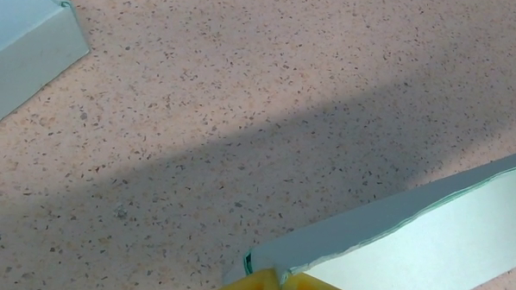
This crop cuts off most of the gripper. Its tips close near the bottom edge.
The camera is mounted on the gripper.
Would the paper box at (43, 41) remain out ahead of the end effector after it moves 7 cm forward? yes
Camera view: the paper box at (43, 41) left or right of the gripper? left
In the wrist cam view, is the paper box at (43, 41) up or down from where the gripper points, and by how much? up 4.9 cm
